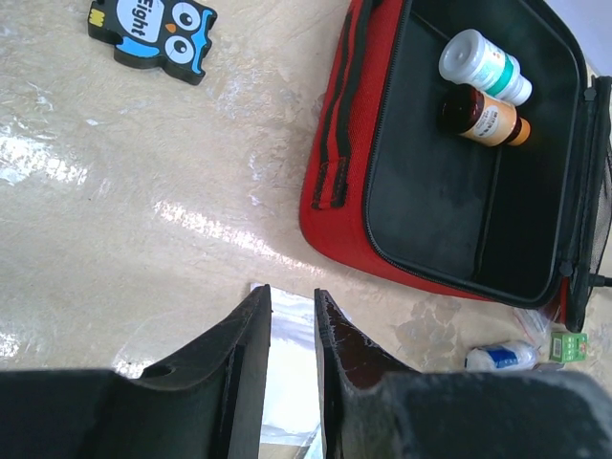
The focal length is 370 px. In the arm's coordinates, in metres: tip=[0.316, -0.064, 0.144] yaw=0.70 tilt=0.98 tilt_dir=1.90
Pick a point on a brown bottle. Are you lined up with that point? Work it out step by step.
Brown bottle: at (472, 115)
Spot straight below the gripper: (209, 273)
Gap right in the picture: about 0.215 m
Gap up in the picture: about 0.137 m
Picture right, in the arm's axes = (cos(yaw), sin(yaw)) = (cos(0.70), sin(0.70)) = (0.765, 0.644)
Picture up, in the arm's axes = (-sin(yaw), cos(yaw)) = (-0.644, 0.765)
Move = gap right * picture right + gap up * picture up = 0.215 * (0.765, 0.644) + 0.137 * (-0.644, 0.765) = (0.076, 0.243) m
Target = tip + move = (0.316, -0.064) + (0.076, 0.243) = (0.392, 0.179) m
Length of the move = sqrt(0.076^2 + 0.243^2) = 0.255 m
Lined up (within 0.02 m)? 0.255 >= 0.02, so no
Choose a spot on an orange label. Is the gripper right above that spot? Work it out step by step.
Orange label: at (491, 129)
Spot straight below the gripper: (209, 273)
Gap right in the picture: about 0.242 m
Gap up in the picture: about 0.129 m
Picture right, in the arm's axes = (cos(yaw), sin(yaw)) = (cos(0.70), sin(0.70)) = (0.765, 0.644)
Picture up, in the arm's axes = (-sin(yaw), cos(yaw)) = (-0.644, 0.765)
Move = gap right * picture right + gap up * picture up = 0.242 * (0.765, 0.644) + 0.129 * (-0.644, 0.765) = (0.102, 0.255) m
Target = tip + move = (0.316, -0.064) + (0.102, 0.255) = (0.418, 0.191) m
Length of the move = sqrt(0.102^2 + 0.255^2) = 0.275 m
Lined up (within 0.02 m)? 0.275 >= 0.02, so no
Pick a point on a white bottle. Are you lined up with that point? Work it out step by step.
White bottle: at (472, 61)
Spot straight below the gripper: (209, 273)
Gap right in the picture: about 0.215 m
Gap up in the picture: about 0.185 m
Picture right, in the arm's axes = (cos(yaw), sin(yaw)) = (cos(0.70), sin(0.70)) = (0.765, 0.644)
Picture up, in the arm's axes = (-sin(yaw), cos(yaw)) = (-0.644, 0.765)
Move = gap right * picture right + gap up * picture up = 0.215 * (0.765, 0.644) + 0.185 * (-0.644, 0.765) = (0.045, 0.280) m
Target = tip + move = (0.316, -0.064) + (0.045, 0.280) = (0.361, 0.216) m
Length of the move = sqrt(0.045^2 + 0.280^2) = 0.284 m
Lined up (within 0.02 m)? 0.284 >= 0.02, so no
